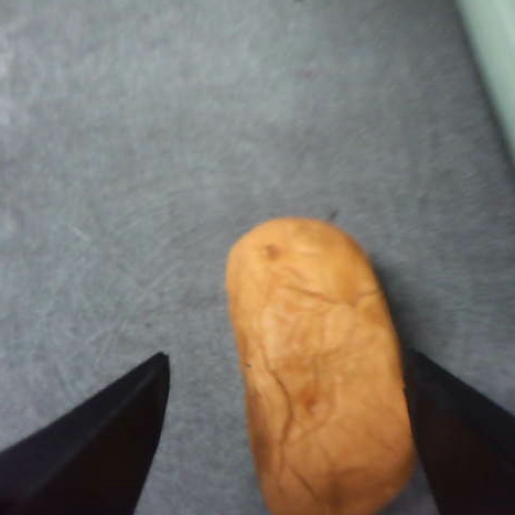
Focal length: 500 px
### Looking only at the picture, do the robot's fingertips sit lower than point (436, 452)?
No

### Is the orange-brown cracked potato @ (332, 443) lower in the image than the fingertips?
Yes

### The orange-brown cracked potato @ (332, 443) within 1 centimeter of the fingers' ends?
No

